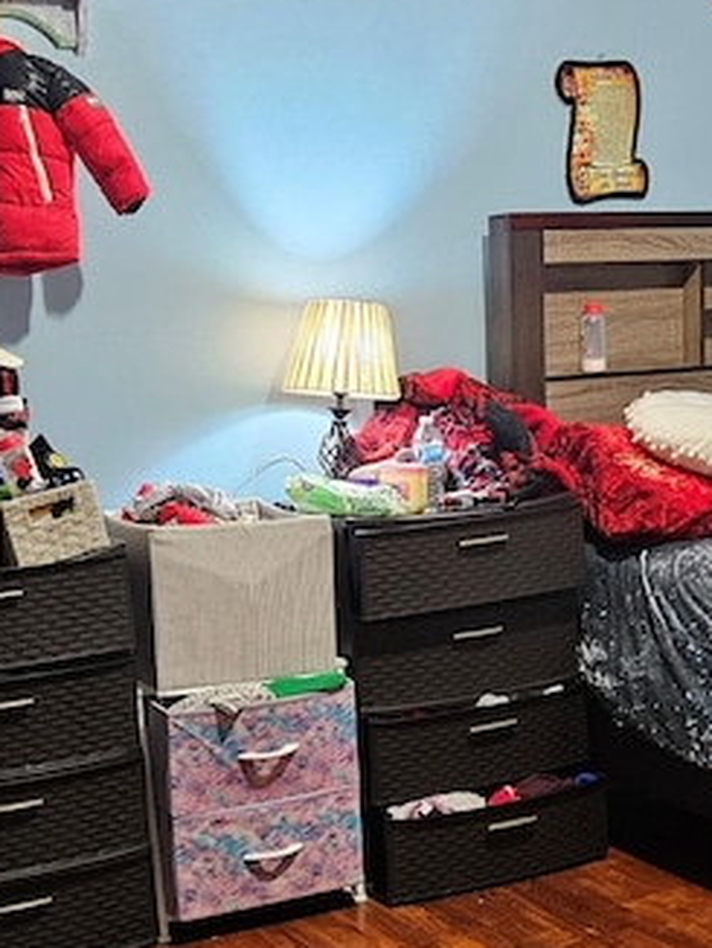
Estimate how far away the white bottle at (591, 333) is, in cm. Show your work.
Opposite edges: (593, 299), (592, 376)
Actual size ≈ 18.4 cm
Size in the image = sqrt((593 - 592)^2 + (376 - 299)^2) = 77 px
Focal length ≈ 1700 px
Distance from the camera = focal length * actual size / size in the image = 1700 * 18.4 / 77 = 406.2 cm
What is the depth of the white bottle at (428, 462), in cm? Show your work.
Opposite edges: (421, 414), (440, 507)
Actual size ≈ 20.5 cm
Size in the image = sqrt((440 - 421)^2 + (507 - 414)^2) = 95 px
Distance from the camera = focal length * actual size / size in the image = 1700 * 20.5 / 95 = 366.8 cm
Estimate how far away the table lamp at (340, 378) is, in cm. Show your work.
Opposite edges: (349, 298), (330, 476)
Actual size ≈ 38.2 cm
Size in the image = sqrt((349 - 330)^2 + (476 - 298)^2) = 179 px
Distance from the camera = focal length * actual size / size in the image = 1700 * 38.2 / 179 = 362.8 cm
